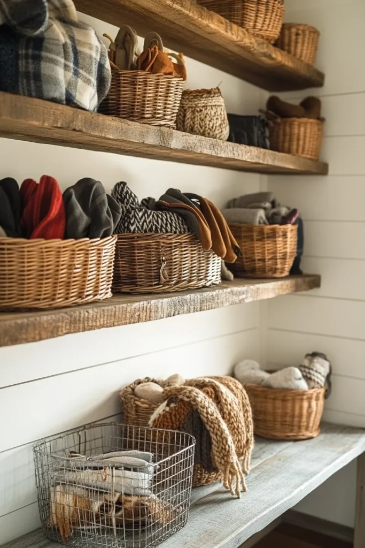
i need the depth for the woven seagrass basket at column 143, row 416

~3.09 m.

How far from the camera would you say the knit cable throw at column 217, row 423 is?

~2.92 m.

How far off is the woven storage bin at column 163, row 264 from whoever took this picture?

~2.86 m.

